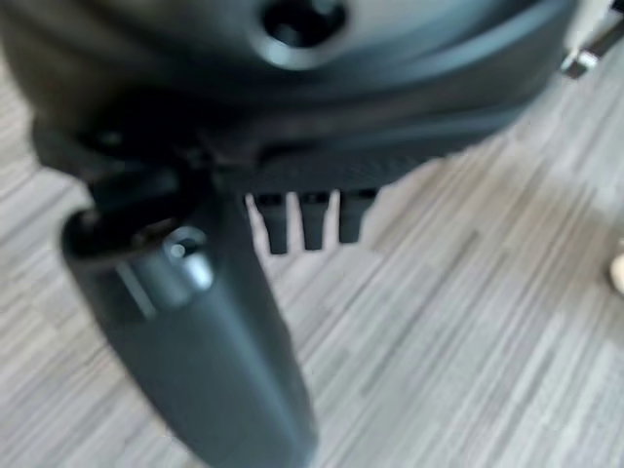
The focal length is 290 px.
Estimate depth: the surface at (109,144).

Looking through the camera, the surface at (109,144) is about 5.3 cm away.

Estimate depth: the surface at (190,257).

Looking through the camera, the surface at (190,257) is about 5.1 cm away.

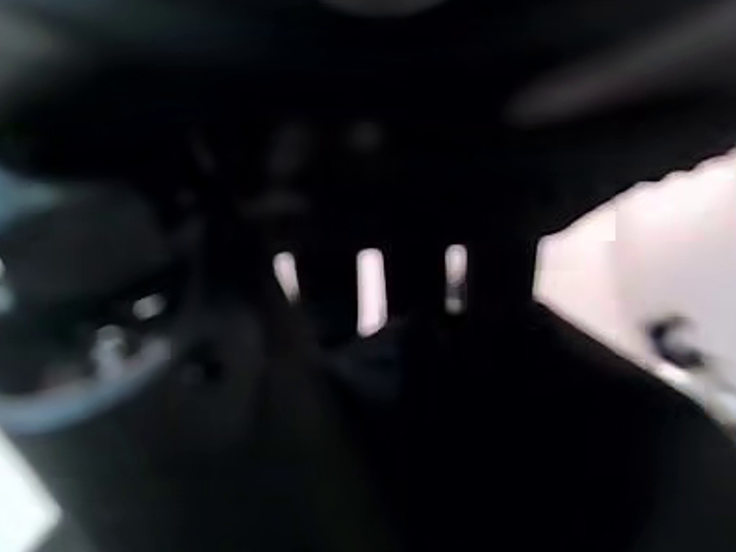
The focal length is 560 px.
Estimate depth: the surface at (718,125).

Looking through the camera, the surface at (718,125) is about 6.6 cm away.

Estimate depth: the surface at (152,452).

Looking through the camera, the surface at (152,452) is about 6.0 cm away.

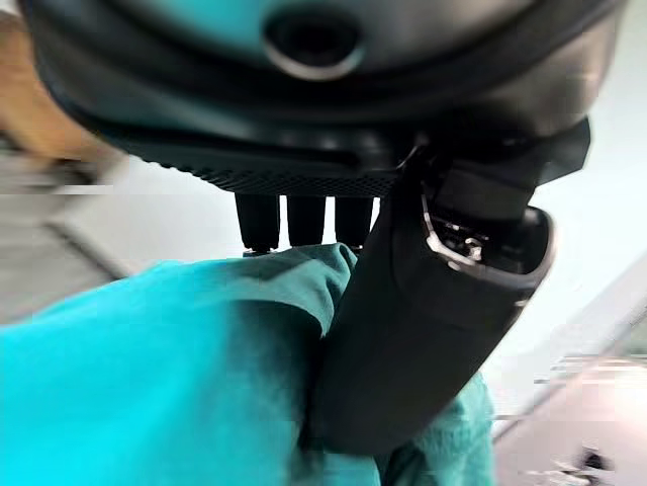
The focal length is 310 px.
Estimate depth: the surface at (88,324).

Looking through the camera, the surface at (88,324) is about 7.8 cm away.

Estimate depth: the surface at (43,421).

Looking through the camera, the surface at (43,421) is about 6.1 cm away.

